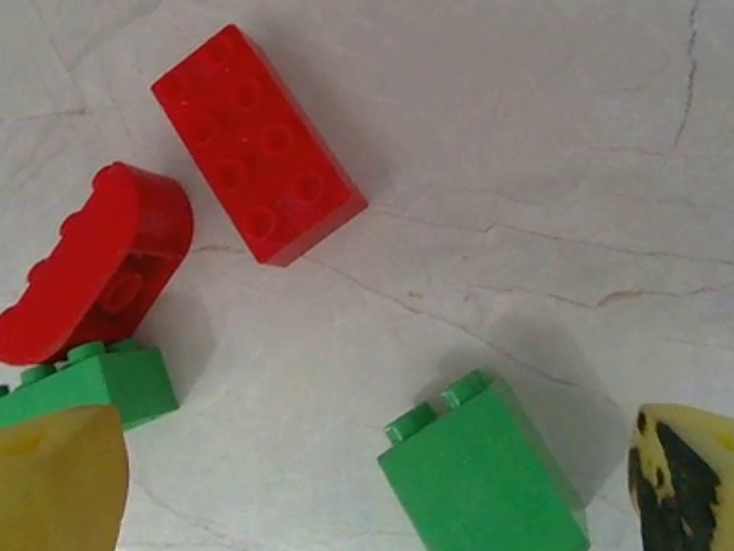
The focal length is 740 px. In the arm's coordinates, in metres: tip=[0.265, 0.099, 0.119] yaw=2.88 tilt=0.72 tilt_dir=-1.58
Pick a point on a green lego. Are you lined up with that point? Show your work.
Green lego: at (486, 501)
Where the gripper would land if it went straight down: (450, 396)
Offset right in the image: about 0.007 m
Offset up in the image: about -0.022 m
Image right, in the arm's axes = (cos(yaw), sin(yaw)) = (cos(2.88), sin(2.88)) = (-0.966, 0.259)
Image up, in the arm's axes = (-sin(yaw), cos(yaw)) = (-0.259, -0.966)
Move = offset right * image right + offset up * image up = 0.007 * (-0.966, 0.259) + (-0.022) * (-0.259, -0.966) = (-0.001, 0.023) m
Goal = tip + move = (0.265, 0.099) + (-0.001, 0.023) = (0.264, 0.122) m
Distance to move = sqrt((-0.001)^2 + 0.023^2) = 0.023 m
Lined up (within 0.02 m)? 0.023 >= 0.02, so no
